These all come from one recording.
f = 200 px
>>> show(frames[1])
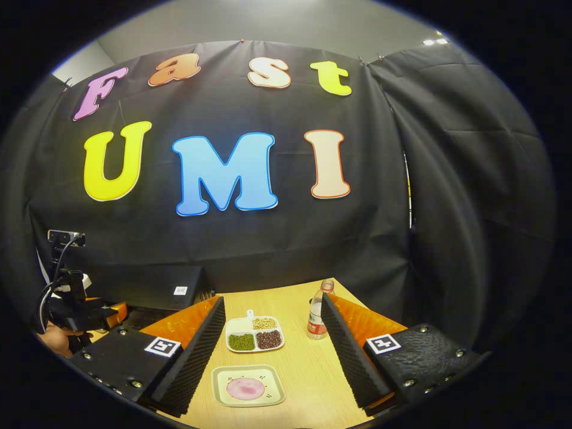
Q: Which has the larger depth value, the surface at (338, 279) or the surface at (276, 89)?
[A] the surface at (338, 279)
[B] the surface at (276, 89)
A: [A]
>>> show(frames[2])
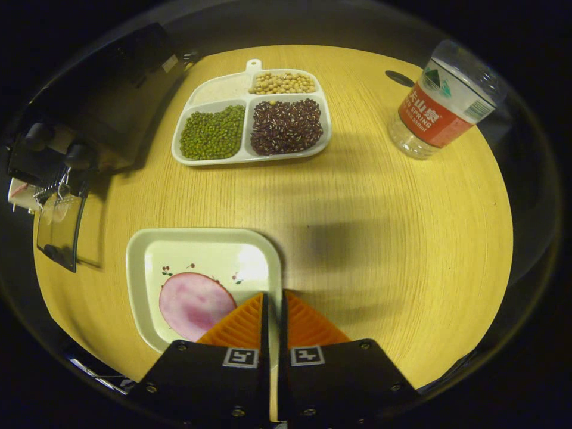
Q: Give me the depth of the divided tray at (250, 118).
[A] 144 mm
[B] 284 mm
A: [A]
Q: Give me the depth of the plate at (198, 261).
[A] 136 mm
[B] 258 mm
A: [A]
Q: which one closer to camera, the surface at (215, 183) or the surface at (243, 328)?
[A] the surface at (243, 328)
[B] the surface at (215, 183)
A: [A]
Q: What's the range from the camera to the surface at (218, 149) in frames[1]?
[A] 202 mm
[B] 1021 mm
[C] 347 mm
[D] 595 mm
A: [D]
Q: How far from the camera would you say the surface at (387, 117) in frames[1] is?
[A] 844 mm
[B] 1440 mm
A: [A]
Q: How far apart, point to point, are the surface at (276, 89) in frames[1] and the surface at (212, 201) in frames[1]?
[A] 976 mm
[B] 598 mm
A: [B]
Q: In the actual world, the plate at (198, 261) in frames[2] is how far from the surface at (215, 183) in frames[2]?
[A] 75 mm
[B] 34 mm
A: [A]
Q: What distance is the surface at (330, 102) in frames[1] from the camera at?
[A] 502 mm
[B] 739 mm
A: [B]
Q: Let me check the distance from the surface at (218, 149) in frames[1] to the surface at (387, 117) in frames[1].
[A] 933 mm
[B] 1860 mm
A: [A]
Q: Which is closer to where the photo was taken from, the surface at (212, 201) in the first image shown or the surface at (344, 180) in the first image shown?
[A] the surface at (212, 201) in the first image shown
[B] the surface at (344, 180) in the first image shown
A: [A]
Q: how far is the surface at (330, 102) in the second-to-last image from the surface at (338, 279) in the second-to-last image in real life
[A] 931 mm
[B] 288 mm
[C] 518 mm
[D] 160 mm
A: [A]
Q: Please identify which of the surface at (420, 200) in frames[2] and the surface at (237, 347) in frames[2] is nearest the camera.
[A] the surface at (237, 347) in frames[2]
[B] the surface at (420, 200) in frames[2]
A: [A]
